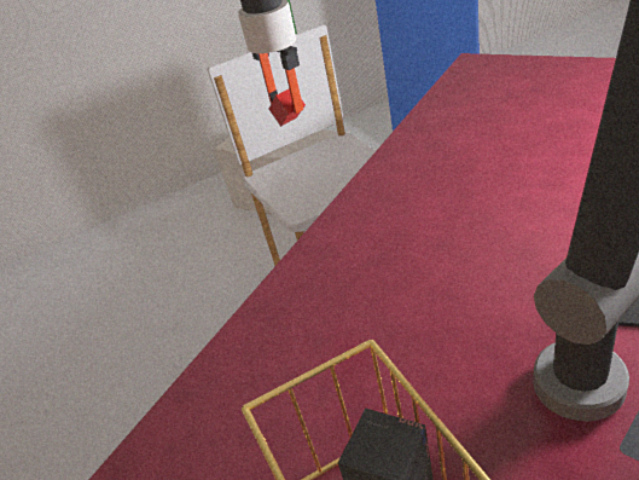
Q1. Which is farther from the spot the photo was taken from, the spot at pixel (262, 391) or the spot at pixel (606, 314)?
A1. spot at pixel (262, 391)

Q2. Which is closer to where the photo was taken from, the spot at pixel (626, 325) or the spot at pixel (509, 162)?
A2. spot at pixel (626, 325)

Q3. So how far away from us is the spot at pixel (586, 244) in this picture, in centimeters? Leave out the unit.
A3. 63.4

